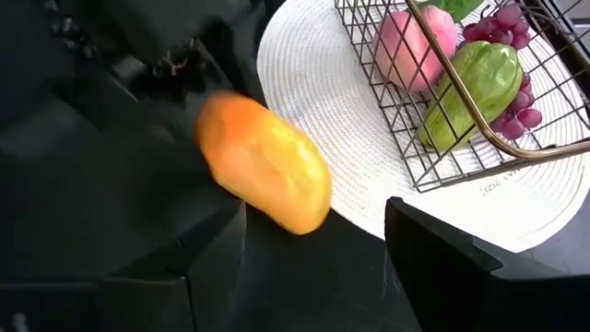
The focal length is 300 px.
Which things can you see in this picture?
orange-yellow fruit, wire basket, peach, grapes, green fruit, white mat, gripper
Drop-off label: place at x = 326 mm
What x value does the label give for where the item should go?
326 mm
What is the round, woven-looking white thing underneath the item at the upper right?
a placemat
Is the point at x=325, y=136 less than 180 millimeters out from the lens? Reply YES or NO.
NO
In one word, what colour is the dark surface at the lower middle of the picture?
black
